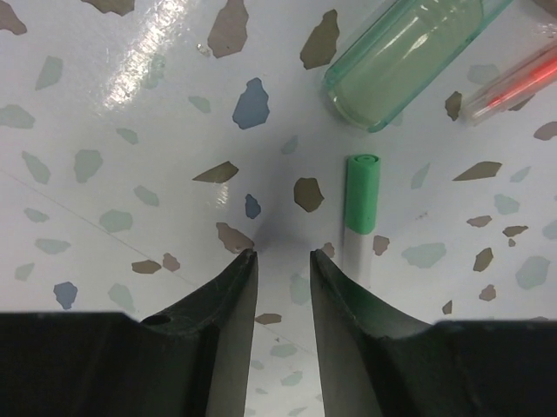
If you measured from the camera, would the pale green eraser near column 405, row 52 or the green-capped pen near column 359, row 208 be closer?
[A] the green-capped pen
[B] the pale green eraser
B
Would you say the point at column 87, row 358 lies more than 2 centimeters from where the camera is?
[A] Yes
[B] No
A
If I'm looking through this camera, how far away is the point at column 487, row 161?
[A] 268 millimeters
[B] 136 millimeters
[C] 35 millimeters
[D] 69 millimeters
B
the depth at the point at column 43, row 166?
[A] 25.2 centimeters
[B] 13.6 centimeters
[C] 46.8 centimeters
B
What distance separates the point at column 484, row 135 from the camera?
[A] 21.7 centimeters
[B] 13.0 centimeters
B
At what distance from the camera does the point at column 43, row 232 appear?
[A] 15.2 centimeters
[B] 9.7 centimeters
A
